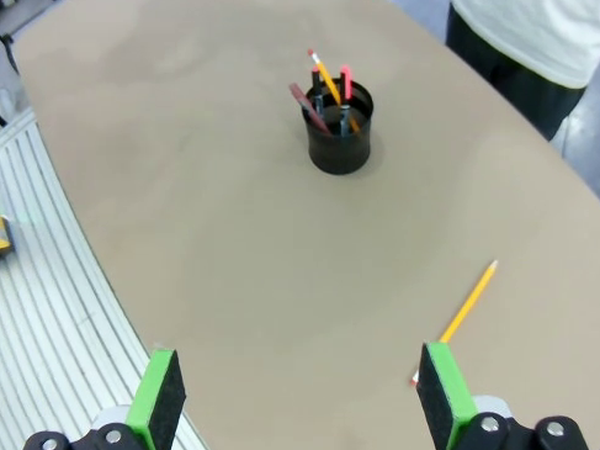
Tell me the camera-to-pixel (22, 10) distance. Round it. 219 cm.
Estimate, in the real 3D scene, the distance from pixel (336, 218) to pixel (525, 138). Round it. 30 cm.
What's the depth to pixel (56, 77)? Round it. 71 cm.
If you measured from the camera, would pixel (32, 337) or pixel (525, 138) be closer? Pixel (525, 138).
